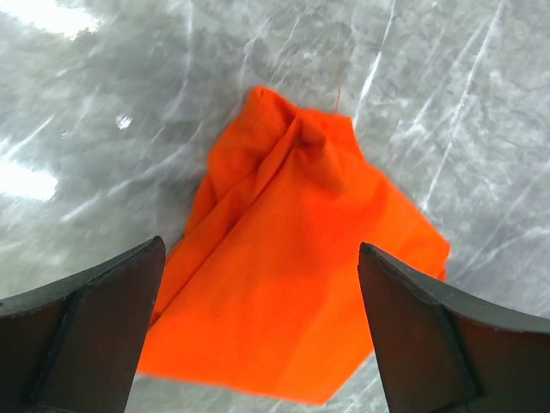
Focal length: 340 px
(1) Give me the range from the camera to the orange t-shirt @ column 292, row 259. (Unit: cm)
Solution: 22.3 centimeters
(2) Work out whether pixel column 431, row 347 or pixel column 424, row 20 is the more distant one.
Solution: pixel column 424, row 20
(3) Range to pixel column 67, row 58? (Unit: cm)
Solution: 16.3 centimeters
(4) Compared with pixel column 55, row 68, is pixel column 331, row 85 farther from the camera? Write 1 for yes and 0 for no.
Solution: 1
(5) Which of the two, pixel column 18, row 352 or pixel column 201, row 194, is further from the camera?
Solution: pixel column 201, row 194
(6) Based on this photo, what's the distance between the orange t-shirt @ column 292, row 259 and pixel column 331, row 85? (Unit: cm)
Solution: 11.9 centimeters
